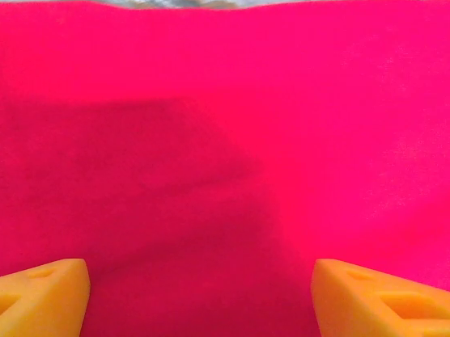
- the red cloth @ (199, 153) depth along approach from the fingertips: 0.02 metres.
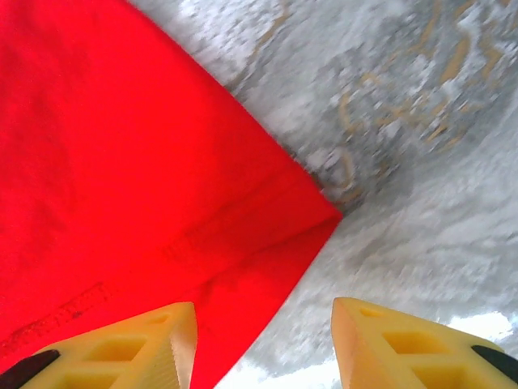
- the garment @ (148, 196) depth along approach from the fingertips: 0.05 metres.
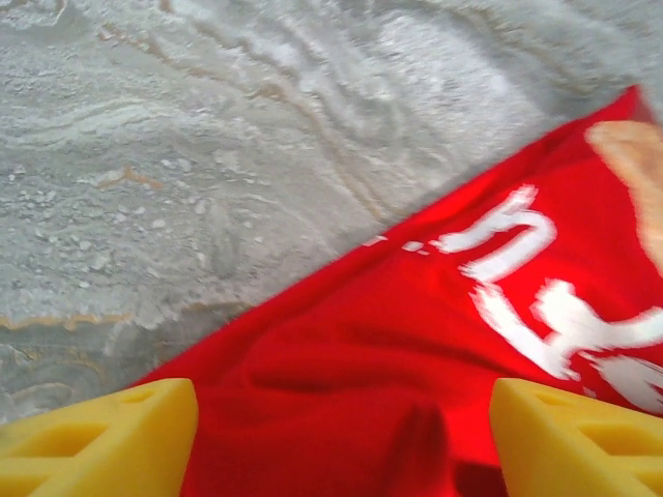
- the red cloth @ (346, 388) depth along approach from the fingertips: 0.03 metres.
